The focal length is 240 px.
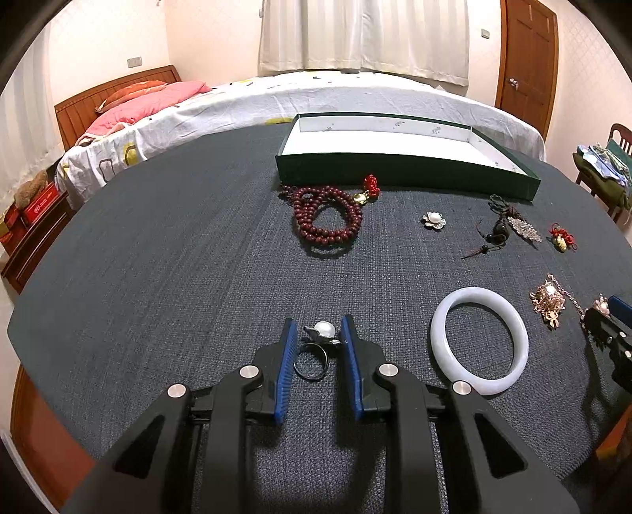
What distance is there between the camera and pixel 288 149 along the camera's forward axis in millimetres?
274

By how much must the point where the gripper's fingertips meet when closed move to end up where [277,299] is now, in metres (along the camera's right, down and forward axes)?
(-0.025, -0.014, 0.013)

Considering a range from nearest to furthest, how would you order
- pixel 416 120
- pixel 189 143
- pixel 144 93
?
pixel 416 120, pixel 189 143, pixel 144 93

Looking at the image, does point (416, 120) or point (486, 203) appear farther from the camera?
point (416, 120)

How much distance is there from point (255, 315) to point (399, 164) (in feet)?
0.61

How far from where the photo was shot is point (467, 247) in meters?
0.17

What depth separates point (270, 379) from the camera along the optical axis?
0.249 feet

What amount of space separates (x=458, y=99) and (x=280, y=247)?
25.14 inches

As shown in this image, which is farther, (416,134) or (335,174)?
(416,134)

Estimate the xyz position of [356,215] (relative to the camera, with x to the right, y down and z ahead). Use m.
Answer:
(0.028, -0.037, 0.180)

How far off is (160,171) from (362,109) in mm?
475

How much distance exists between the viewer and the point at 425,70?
4.164 feet

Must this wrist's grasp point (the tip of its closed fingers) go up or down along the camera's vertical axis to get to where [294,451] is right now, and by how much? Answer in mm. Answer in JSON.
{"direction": "down", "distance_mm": 49}

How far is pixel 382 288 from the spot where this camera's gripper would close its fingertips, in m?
0.05

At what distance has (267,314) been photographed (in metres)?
0.14

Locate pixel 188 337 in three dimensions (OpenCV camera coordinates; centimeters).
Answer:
(-7.8, 4.4, 12.5)

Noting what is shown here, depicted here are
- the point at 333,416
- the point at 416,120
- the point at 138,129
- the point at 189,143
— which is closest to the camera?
the point at 333,416

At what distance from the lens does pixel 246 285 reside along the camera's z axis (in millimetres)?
152

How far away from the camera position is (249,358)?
0.386 ft

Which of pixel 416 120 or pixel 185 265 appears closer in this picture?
pixel 185 265

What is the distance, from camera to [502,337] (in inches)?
4.41

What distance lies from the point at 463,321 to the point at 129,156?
3.163 ft

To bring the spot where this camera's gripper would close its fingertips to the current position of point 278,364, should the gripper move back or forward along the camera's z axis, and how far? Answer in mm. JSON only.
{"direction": "back", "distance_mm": 47}

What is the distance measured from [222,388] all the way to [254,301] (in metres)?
0.08

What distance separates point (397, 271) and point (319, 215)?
0.269 feet

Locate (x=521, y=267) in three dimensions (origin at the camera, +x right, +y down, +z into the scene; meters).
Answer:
(0.168, 0.002, 0.149)

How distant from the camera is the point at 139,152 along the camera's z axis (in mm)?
576
